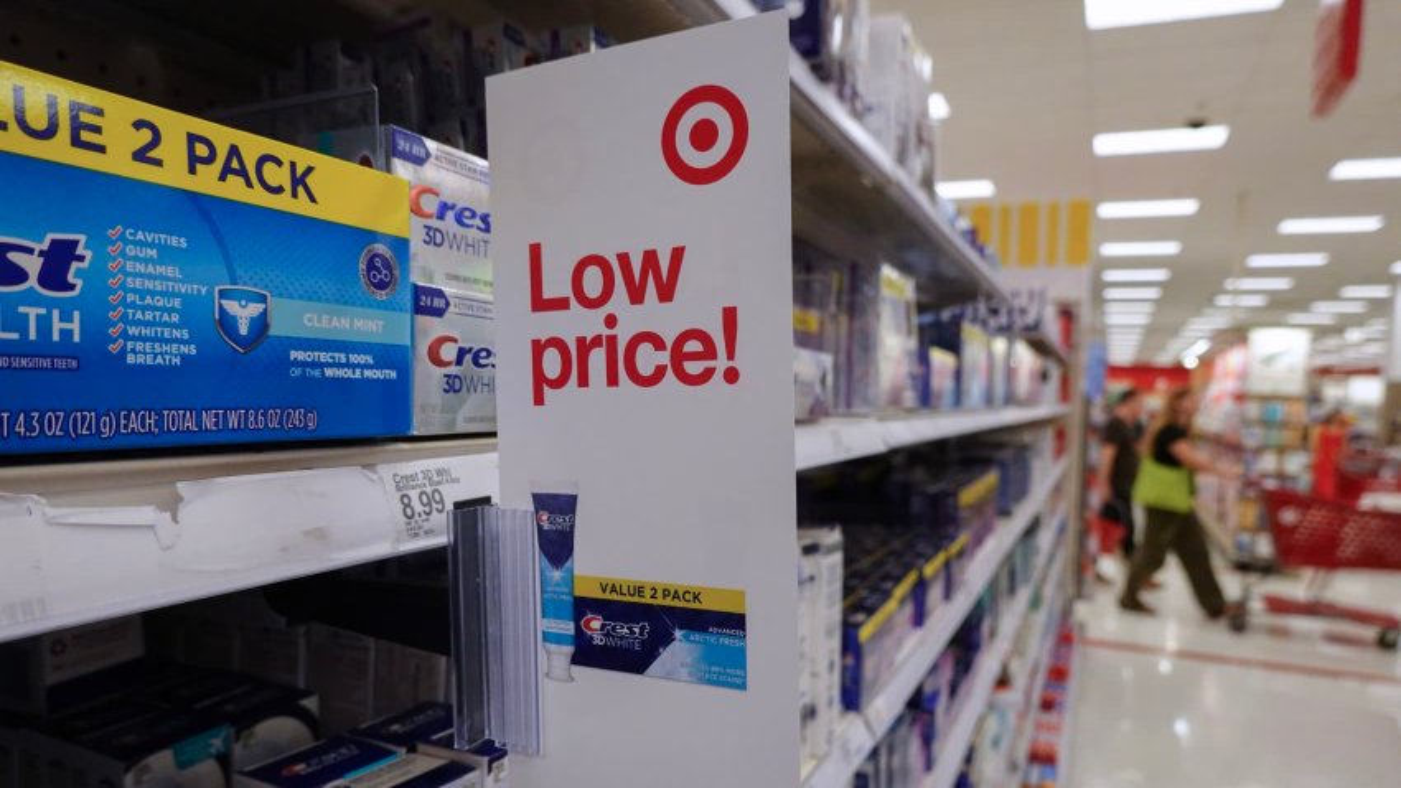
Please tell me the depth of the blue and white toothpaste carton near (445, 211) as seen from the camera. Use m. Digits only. 0.365
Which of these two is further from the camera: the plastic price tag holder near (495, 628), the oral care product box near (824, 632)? oral care product box
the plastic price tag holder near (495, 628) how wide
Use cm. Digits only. 3.0
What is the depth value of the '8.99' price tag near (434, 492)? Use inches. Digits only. 13.1
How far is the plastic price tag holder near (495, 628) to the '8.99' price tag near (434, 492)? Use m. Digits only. 0.054
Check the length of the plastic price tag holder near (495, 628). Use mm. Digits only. 84
